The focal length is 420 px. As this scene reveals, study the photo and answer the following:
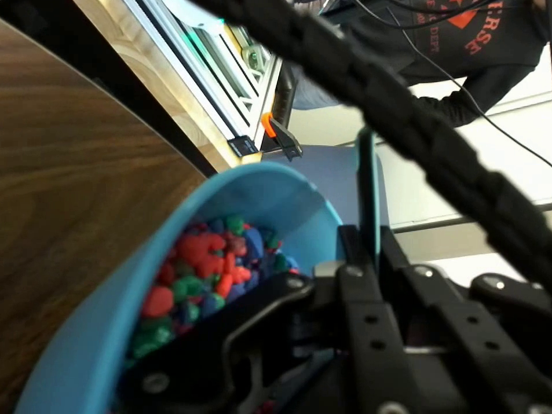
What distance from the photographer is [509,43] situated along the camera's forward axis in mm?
1276

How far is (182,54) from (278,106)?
0.290 metres

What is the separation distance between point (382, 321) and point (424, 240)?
1.848 metres

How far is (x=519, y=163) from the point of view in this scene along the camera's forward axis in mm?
1823

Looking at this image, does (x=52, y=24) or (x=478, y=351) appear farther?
(x=52, y=24)

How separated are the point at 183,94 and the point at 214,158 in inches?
4.39

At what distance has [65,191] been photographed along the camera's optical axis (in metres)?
0.143

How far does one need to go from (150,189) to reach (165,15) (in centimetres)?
42.2

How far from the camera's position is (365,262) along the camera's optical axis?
136mm

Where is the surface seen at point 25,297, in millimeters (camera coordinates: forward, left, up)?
(125, 73, -26)

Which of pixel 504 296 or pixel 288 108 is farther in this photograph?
pixel 288 108

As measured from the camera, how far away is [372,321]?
3.76 inches

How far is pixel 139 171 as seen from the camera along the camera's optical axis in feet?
0.576

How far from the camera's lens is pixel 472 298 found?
0.117m

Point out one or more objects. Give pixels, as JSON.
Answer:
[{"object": "scoop handle", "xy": [368, 190]}, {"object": "bowl", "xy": [86, 328]}]

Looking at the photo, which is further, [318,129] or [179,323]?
[318,129]

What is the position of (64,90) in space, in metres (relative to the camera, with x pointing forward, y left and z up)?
(0.150, 0.074, 0.041)

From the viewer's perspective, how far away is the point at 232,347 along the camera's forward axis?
0.312ft
